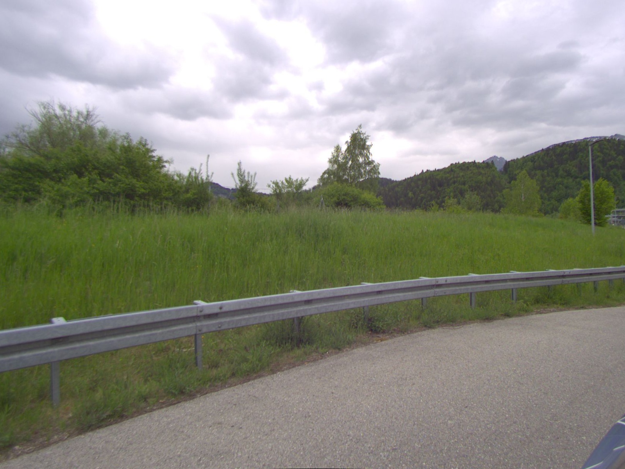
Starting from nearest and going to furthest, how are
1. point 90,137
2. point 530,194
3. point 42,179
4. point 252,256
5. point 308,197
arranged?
point 252,256, point 42,179, point 90,137, point 308,197, point 530,194

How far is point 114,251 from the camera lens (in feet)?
23.0

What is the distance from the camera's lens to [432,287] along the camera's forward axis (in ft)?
20.8

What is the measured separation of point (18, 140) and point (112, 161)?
2638mm

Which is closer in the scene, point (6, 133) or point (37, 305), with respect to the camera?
point (37, 305)

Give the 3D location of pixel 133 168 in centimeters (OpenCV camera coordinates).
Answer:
(-600, -213, 1303)

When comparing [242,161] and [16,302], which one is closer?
[16,302]

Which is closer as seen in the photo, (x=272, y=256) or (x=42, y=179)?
(x=272, y=256)

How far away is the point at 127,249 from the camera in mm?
6941

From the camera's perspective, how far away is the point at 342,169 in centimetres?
4587

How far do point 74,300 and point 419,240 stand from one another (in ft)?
31.5

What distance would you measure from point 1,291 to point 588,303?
10.2 m

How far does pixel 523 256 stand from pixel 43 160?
48.7ft

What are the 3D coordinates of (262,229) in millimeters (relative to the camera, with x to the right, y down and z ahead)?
(-1204, -119, 9371)

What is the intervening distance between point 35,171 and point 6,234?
6111 mm

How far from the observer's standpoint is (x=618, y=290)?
9305 millimetres

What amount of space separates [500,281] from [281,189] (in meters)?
12.5

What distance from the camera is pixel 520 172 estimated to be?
59.9 meters

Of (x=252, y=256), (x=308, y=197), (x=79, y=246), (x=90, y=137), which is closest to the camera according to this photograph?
(x=79, y=246)

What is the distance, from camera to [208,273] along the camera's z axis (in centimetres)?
728

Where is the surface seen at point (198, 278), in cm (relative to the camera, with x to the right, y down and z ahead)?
(-198, 74, 678)

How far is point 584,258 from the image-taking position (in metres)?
14.1

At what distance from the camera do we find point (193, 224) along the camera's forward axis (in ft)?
31.0
